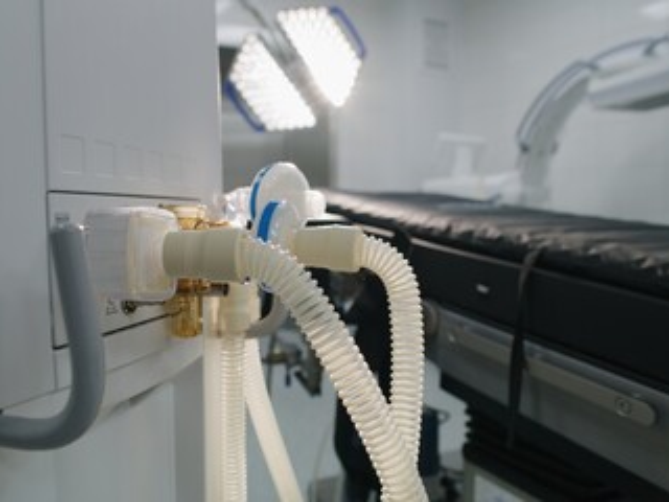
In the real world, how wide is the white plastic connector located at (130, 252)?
7.1 cm.
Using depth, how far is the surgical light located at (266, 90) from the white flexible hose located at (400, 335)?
125.6 cm.
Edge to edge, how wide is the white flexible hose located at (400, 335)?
2.7 cm.
